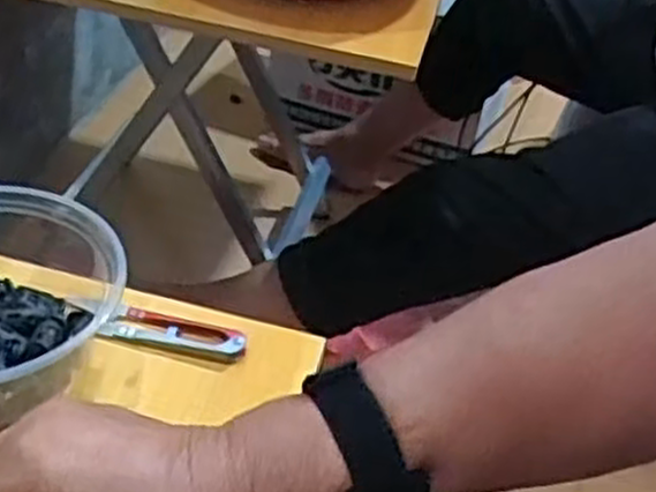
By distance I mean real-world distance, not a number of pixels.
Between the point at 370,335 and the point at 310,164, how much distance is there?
0.349 meters

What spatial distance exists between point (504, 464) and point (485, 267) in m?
0.639

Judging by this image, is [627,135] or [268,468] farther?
[627,135]

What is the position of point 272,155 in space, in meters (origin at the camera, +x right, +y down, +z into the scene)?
(-0.093, -0.151, 1.489)

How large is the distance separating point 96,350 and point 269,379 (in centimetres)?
9.0

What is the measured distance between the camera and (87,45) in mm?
1475

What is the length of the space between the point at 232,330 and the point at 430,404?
166 mm

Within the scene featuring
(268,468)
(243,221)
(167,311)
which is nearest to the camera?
(268,468)

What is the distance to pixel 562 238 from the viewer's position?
3.122 feet

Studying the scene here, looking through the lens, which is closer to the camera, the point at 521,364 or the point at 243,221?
the point at 521,364

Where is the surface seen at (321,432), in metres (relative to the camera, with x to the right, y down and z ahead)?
(-0.003, 0.069, 0.342)

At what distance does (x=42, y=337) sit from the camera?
0.414 m

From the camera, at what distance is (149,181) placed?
4.726 ft

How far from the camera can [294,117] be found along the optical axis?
1622mm

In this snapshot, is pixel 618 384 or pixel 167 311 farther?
pixel 167 311

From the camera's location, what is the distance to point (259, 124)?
5.048 feet

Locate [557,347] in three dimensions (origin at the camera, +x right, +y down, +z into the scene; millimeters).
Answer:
(85, 37, 346)

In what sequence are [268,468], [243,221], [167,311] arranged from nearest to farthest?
[268,468]
[167,311]
[243,221]

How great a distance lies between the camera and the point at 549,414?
34.3 cm

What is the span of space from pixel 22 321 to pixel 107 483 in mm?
132

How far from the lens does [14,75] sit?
4.062 feet

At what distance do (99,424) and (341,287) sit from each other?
66.7 centimetres

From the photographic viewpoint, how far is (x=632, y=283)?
35.1cm
